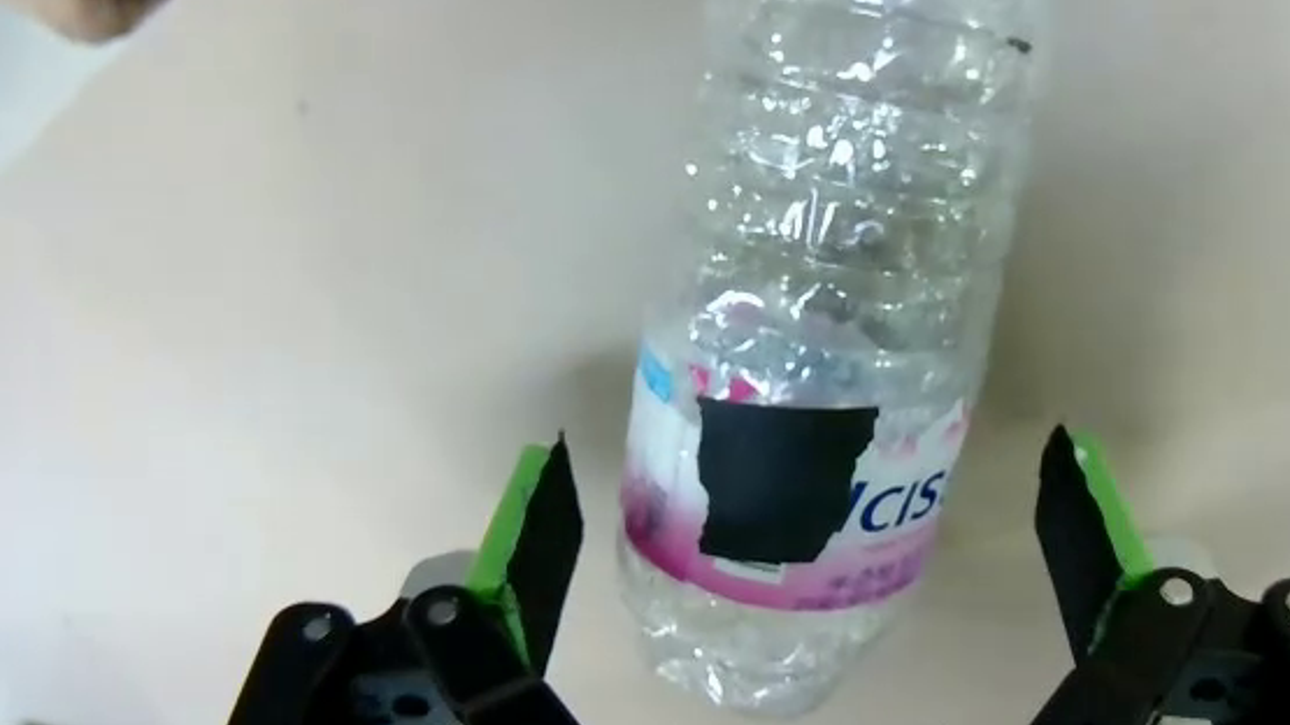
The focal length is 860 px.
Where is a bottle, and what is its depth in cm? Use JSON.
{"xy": [819, 328], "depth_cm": 11.0}
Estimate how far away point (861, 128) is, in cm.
10.8
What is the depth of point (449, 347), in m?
0.18
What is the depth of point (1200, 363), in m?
0.15
